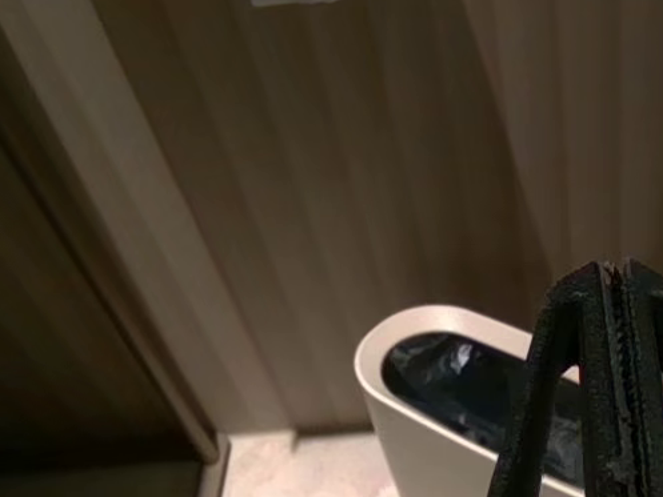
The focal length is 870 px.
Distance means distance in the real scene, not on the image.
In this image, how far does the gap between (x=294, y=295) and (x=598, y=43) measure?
0.426 meters

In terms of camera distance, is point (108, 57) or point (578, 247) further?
point (578, 247)

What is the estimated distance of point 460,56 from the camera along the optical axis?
0.733 meters

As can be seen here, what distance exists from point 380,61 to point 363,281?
0.888 ft

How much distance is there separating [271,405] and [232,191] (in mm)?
354

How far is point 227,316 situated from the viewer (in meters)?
0.997

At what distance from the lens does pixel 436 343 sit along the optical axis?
84.3 centimetres

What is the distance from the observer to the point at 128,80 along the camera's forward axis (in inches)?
31.12

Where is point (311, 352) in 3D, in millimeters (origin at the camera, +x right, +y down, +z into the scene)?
(-21, 121, 1035)

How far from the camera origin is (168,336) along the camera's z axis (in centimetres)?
103.2

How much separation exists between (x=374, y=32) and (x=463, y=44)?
72mm

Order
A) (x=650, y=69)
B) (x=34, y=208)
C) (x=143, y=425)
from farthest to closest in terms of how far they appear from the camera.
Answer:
(x=143, y=425) > (x=34, y=208) > (x=650, y=69)

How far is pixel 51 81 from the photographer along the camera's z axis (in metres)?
0.800

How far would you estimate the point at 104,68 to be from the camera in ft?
2.574

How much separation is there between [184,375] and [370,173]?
15.37 inches

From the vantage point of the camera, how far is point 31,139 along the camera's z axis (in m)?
0.840

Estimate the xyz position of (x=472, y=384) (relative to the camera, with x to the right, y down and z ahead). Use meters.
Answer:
(0.139, 0.134, 0.850)

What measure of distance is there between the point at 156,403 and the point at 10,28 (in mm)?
504

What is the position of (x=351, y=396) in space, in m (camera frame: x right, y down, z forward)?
(0.026, 0.184, 1.094)

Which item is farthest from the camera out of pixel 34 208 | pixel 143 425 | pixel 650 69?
pixel 143 425

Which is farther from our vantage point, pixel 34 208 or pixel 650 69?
pixel 34 208

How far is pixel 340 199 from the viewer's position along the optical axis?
0.859 metres

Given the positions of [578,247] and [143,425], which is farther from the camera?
[143,425]
